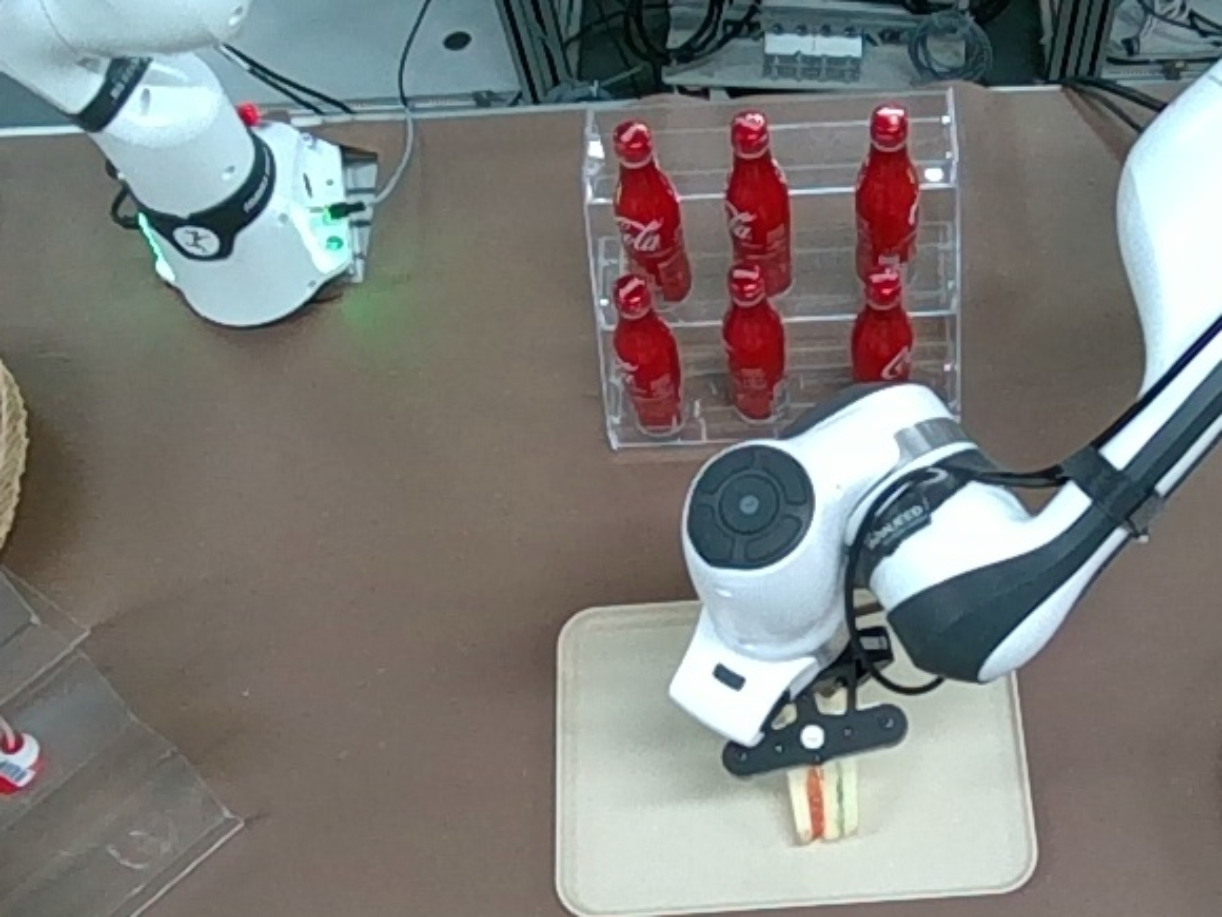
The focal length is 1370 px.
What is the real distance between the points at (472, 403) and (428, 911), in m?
0.472
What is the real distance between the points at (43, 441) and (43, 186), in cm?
30.3
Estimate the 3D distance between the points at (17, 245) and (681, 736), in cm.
85.6
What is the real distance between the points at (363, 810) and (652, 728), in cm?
24.4
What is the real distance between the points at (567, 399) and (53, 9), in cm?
48.2
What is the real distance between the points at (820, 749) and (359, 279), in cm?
76.3
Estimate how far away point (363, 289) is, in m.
1.323
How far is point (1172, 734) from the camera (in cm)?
111.2
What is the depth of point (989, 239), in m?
1.293
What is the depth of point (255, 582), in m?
1.205
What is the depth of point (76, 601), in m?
1.208
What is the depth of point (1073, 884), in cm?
107.3
